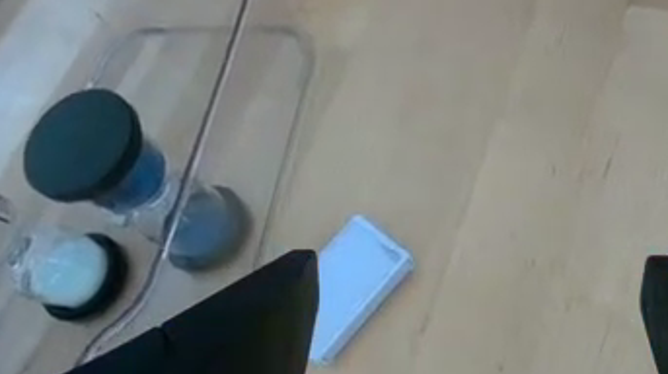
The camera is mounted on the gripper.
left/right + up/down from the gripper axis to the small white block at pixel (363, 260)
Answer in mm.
It's 36 millimetres left and 81 millimetres down.
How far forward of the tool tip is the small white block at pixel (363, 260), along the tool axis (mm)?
160 millimetres more.
